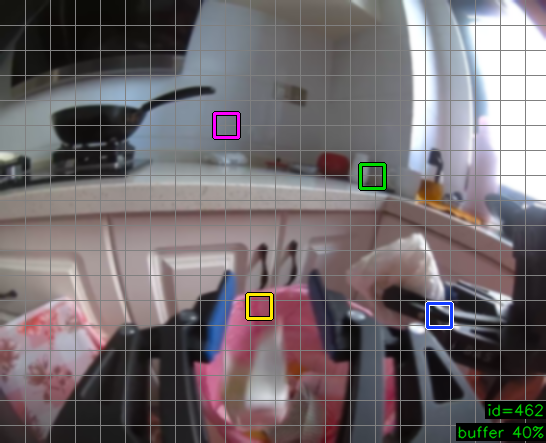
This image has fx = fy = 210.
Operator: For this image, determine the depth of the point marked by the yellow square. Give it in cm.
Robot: 27.4cm
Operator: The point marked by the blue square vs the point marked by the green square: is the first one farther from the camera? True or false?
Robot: false
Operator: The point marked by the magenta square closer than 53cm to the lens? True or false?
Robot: false
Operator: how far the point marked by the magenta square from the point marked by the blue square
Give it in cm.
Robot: 88.8cm
